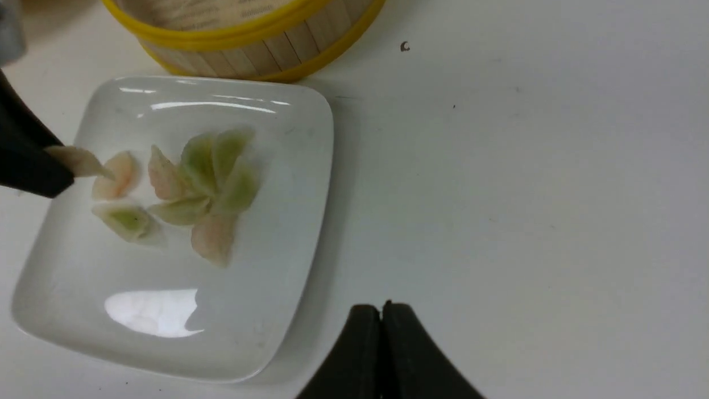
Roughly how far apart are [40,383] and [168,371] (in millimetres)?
112

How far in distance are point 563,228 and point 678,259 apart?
0.071 metres

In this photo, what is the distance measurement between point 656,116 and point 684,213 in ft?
0.239

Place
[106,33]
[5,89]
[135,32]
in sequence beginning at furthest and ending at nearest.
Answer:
[106,33], [135,32], [5,89]

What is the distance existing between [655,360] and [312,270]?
9.08 inches

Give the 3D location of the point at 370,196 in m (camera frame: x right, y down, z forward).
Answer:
(0.012, -0.002, 0.391)

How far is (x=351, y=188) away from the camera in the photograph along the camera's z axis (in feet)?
1.304

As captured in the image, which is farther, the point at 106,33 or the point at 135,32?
the point at 106,33

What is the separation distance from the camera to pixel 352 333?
0.099 m

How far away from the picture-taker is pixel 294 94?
411 mm

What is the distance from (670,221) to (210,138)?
13.62 inches

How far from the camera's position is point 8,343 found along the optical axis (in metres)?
0.419

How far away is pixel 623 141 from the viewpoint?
0.362 m

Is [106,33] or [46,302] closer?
[46,302]

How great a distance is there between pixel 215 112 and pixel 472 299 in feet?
0.858

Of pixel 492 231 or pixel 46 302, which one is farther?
pixel 46 302

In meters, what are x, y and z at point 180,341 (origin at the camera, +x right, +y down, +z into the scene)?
(-0.129, 0.106, 0.385)

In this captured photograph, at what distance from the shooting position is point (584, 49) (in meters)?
0.394

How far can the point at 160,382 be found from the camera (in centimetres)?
38.0

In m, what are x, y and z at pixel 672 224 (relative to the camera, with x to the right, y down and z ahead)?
(0.209, 0.017, 0.336)

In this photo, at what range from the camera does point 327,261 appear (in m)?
0.381

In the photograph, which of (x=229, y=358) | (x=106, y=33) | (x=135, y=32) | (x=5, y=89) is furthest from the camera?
(x=106, y=33)

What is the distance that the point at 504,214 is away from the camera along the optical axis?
364 mm
